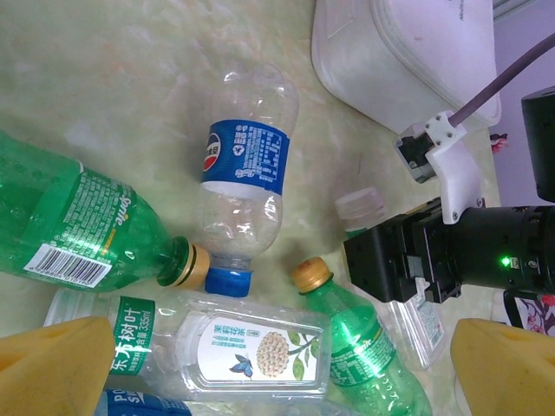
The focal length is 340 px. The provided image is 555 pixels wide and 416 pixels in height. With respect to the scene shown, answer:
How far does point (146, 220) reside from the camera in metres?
0.179

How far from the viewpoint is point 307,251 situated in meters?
0.305

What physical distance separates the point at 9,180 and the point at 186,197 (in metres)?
0.117

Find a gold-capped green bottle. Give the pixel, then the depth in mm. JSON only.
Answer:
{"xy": [368, 351], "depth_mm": 252}

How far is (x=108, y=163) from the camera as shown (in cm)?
21.7

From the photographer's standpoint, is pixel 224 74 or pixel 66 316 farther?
pixel 224 74

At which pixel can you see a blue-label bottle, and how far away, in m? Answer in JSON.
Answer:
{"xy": [246, 160], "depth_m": 0.214}

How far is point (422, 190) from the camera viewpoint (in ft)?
1.428

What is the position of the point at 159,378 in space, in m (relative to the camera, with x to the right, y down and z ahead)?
(-0.061, 0.089, 0.176)

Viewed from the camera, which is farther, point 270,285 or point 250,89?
point 270,285

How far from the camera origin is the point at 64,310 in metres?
0.162

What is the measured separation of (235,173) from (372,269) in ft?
0.420

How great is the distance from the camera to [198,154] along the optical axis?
25.6cm

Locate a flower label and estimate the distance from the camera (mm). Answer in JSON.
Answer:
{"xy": [218, 346], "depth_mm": 181}

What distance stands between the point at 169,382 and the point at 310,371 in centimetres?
8.3

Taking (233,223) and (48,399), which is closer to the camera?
(48,399)

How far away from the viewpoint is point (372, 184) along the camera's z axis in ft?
1.232

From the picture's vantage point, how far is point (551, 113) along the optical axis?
168 mm

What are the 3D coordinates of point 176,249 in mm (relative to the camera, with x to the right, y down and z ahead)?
(-61, 25, 206)

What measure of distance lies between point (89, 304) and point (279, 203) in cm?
12.5
